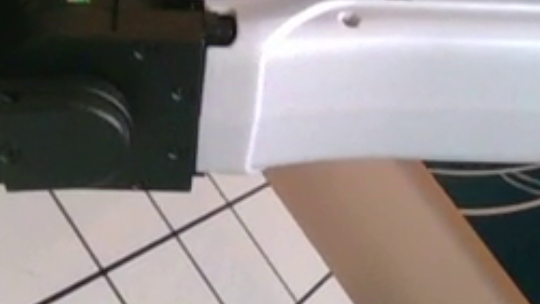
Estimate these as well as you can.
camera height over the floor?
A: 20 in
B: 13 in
B: 13 in
